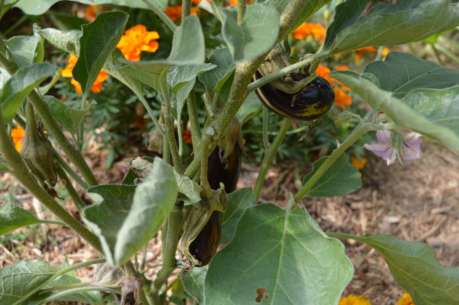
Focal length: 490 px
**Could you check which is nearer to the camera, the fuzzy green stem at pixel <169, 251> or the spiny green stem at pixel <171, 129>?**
spiny green stem

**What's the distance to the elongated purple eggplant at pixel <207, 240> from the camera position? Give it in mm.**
493

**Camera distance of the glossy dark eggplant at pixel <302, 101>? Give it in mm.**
462

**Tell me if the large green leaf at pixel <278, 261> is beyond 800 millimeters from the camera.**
Nope

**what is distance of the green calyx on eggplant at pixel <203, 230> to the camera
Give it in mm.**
489

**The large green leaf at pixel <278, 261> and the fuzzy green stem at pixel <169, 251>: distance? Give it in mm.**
139

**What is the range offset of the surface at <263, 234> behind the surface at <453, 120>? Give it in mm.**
103

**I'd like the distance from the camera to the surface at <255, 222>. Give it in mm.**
472

